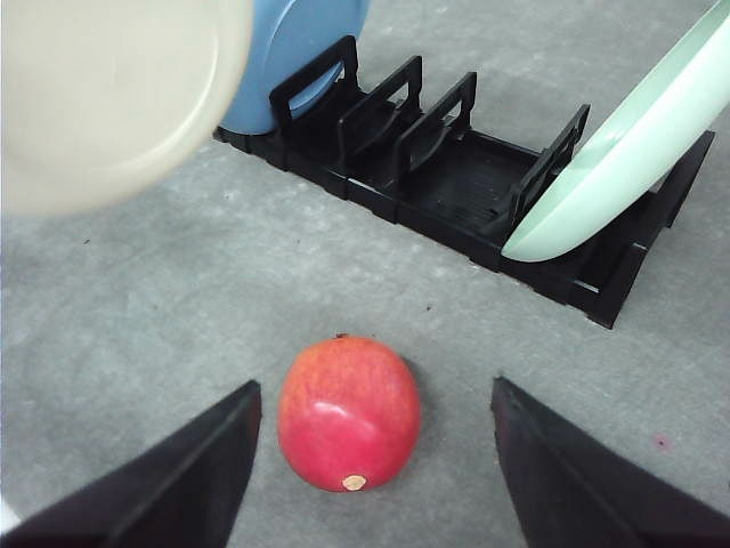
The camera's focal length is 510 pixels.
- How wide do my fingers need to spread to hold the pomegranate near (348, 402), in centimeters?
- 7.2 cm.
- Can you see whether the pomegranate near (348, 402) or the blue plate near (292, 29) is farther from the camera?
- The blue plate.
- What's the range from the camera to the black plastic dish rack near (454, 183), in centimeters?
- 42.7 cm.
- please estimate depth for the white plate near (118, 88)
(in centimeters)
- 25.5 cm.
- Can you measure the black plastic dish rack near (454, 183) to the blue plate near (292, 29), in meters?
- 0.170 m.
